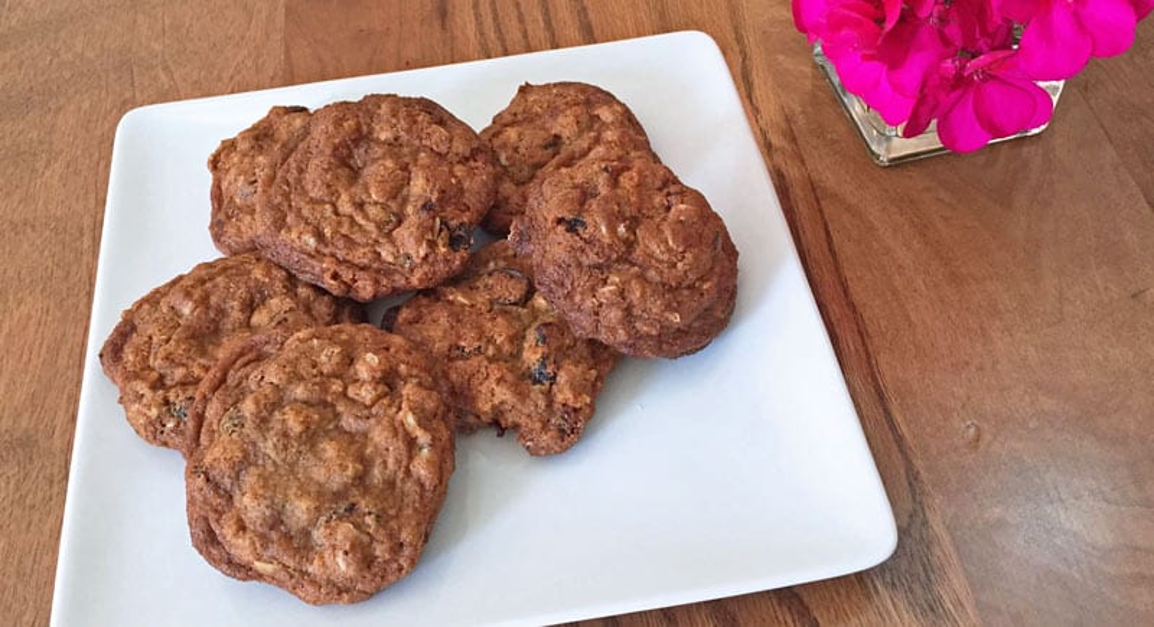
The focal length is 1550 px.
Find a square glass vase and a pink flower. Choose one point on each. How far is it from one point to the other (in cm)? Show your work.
Square glass vase: at (892, 136), depth ≈ 61.5 cm
Pink flower: at (980, 101), depth ≈ 57.2 cm
Gap in the image plane ≈ 2.5 cm
Depth gap = 61.5 - 57.2 = 4.3 cm
Straight-line distance = √(gap in the image plane² + depth gap²) = √(2.5² + 4.3²) = 5.0 cm
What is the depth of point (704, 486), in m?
0.523
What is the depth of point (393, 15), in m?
0.713
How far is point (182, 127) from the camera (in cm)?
62.6
